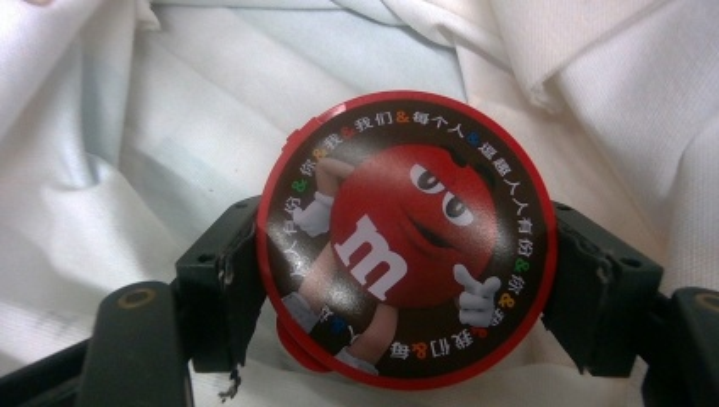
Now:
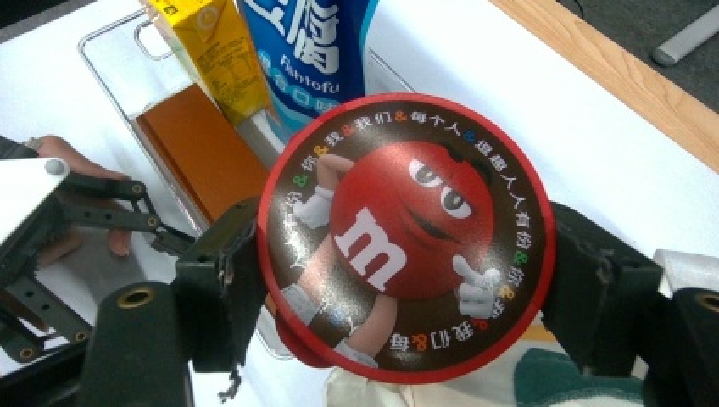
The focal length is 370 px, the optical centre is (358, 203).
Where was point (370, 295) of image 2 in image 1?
moved
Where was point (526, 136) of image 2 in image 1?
out of view
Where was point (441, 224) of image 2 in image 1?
moved
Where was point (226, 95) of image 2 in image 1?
out of view
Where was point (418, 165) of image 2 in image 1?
moved
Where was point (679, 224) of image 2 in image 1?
out of view
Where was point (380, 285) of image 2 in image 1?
moved
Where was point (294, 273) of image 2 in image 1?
moved
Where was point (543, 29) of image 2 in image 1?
out of view
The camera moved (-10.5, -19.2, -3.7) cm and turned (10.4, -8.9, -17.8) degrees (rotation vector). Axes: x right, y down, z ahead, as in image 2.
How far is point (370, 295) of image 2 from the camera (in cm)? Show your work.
Same point in image 1: it moved, so can't triangulate
Estimated depth ≈ 8.0 cm
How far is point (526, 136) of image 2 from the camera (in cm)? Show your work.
Same point in image 1: out of view, so can't triangulate
Estimated depth ≈ 31.0 cm
